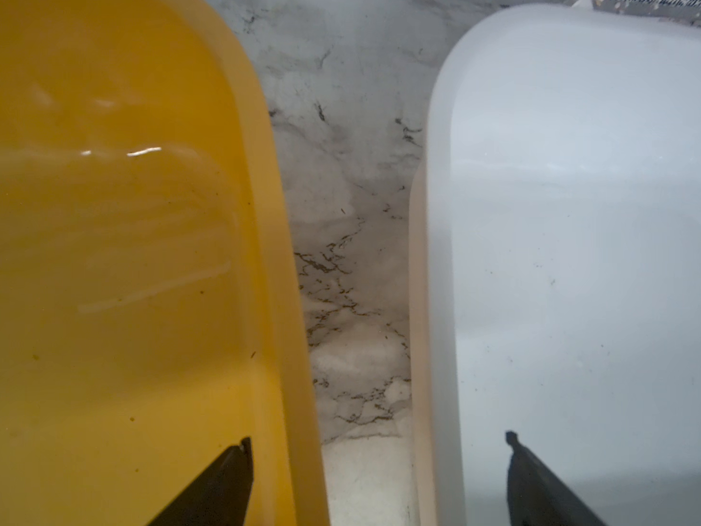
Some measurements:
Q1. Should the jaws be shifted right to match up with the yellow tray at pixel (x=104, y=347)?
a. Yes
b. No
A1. b. No

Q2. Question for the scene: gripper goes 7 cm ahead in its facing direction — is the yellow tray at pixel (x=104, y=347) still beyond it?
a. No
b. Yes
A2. a. No

